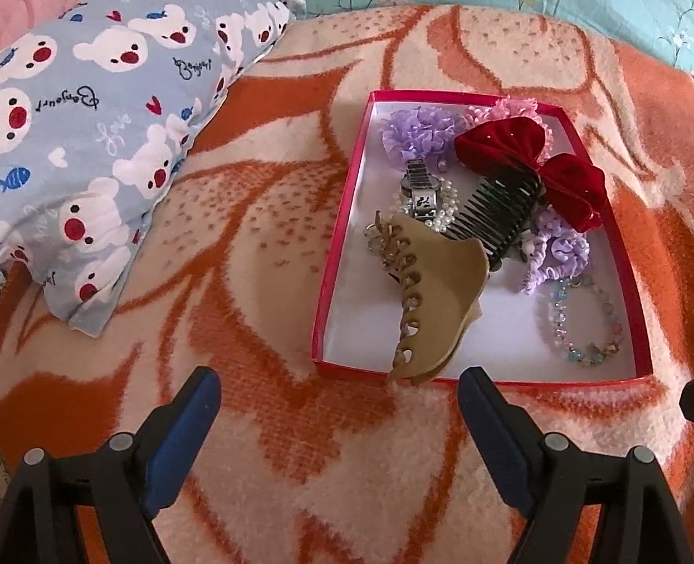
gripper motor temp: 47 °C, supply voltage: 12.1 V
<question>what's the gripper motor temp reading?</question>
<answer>The gripper motor temperature is 47 °C.</answer>
<question>does pixel 564,277 exceed 100 millimetres in distance from the camera
Return JSON.</question>
<answer>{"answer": true}</answer>
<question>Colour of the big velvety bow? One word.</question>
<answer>Red</answer>
<question>Quick sanity check: pixel 236,246 more than 120 millimetres out from the camera? Return JSON.</question>
<answer>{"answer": true}</answer>
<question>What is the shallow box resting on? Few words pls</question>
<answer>on a patterned blanket</answer>
<question>Is pixel 417,417 nearer the camera than pixel 210,88, or is it the reverse? Return JSON.</question>
<answer>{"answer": "pixel 417,417"}</answer>
<question>Do you think the red tray at 628,270 or pixel 332,493 is closer to the camera? Return JSON.</question>
<answer>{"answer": "pixel 332,493"}</answer>
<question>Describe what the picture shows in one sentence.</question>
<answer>A robot gripper is over a patterned orange and cream blanket with a shallow red-edged box of hair accessories on it and a bear-print pillow to the left.</answer>
